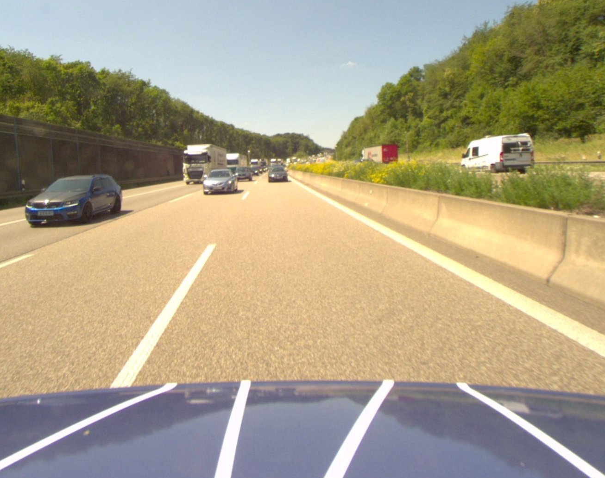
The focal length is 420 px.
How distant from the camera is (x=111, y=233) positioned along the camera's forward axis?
10696 millimetres

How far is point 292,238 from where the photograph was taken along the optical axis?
381 inches

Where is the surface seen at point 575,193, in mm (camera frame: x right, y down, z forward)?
(3969, -746, 6830)

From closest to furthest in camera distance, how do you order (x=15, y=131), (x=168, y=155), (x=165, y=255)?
(x=165, y=255) → (x=15, y=131) → (x=168, y=155)

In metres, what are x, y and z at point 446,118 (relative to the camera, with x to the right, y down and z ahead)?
(25.83, -22.48, 79.01)

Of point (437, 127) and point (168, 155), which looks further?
point (437, 127)

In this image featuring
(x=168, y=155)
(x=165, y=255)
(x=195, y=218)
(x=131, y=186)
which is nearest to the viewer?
(x=165, y=255)

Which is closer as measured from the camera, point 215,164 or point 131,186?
point 131,186

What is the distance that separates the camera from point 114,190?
14523mm

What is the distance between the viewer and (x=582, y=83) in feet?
142

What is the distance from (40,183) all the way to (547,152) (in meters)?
30.0

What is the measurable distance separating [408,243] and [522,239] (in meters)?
3.00

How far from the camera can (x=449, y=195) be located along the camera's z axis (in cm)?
1052

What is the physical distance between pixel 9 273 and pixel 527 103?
5326 centimetres

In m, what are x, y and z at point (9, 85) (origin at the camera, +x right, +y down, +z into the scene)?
(-48.33, -24.81, 60.55)

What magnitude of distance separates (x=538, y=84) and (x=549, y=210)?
48.2 meters

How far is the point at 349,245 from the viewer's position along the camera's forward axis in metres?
8.77

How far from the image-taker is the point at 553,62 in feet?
175

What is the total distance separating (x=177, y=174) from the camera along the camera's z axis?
58997 millimetres

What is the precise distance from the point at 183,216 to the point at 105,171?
24878mm

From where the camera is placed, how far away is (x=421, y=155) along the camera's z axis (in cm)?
7397

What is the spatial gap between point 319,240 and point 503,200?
361 centimetres

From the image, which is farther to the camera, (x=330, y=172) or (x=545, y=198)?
(x=330, y=172)
